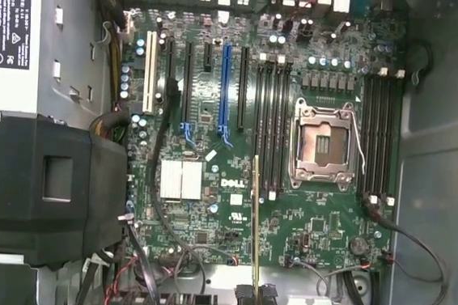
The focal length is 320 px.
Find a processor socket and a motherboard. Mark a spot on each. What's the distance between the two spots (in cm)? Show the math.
Processor socket: at (321, 157), depth ≈ 36.4 cm
Motherboard: at (294, 86), depth ≈ 36.2 cm
Difference in the image plane ≈ 8.6 cm
Depth difference = 36.4 - 36.2 = 0.2 cm
Total distance = √(difference in the image plane² + depth difference²) = √(8.6² + 0.2²) = 8.6 cm
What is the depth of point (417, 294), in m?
0.326
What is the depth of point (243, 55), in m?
0.353
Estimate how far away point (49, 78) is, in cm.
22.3
